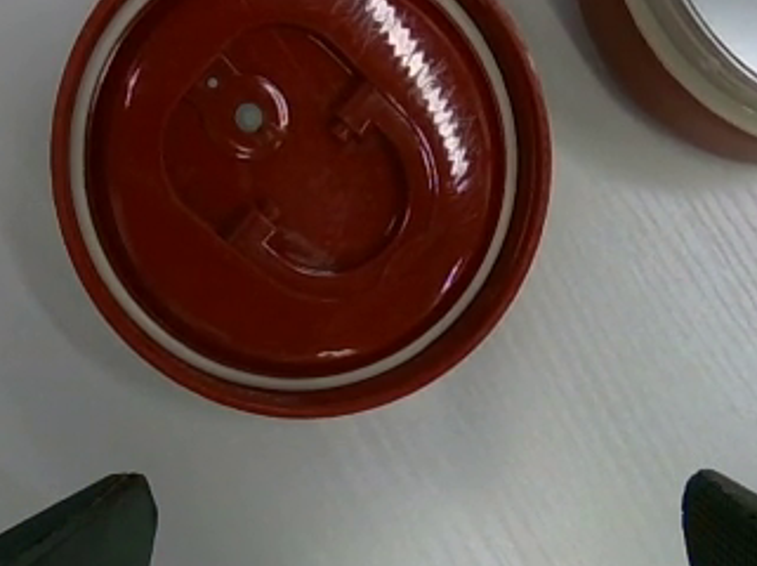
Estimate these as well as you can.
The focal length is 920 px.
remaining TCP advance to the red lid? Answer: About 10.4 cm
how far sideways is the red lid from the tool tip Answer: Left by 2.7 cm
